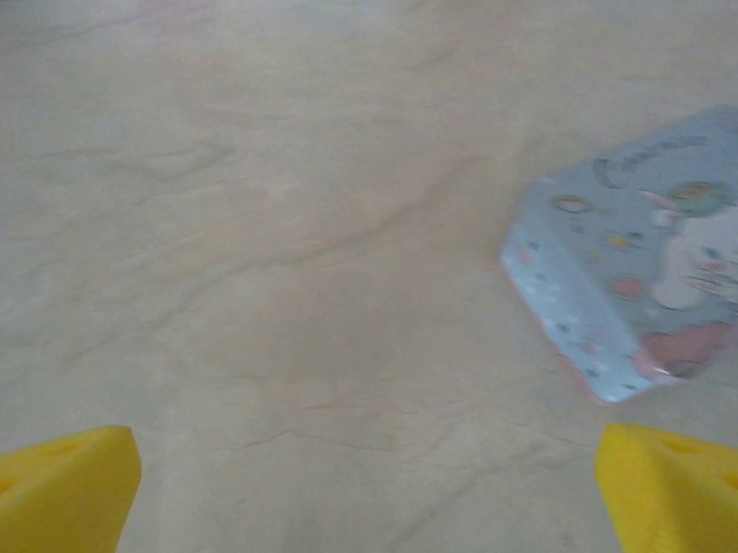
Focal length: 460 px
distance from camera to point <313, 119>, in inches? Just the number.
15.5
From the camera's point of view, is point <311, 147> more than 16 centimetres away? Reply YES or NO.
YES.
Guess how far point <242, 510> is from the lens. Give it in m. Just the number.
0.249
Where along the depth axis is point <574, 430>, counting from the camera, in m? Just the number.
0.272
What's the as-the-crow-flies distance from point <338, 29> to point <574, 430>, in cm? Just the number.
41.5
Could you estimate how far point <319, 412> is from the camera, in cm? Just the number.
27.6
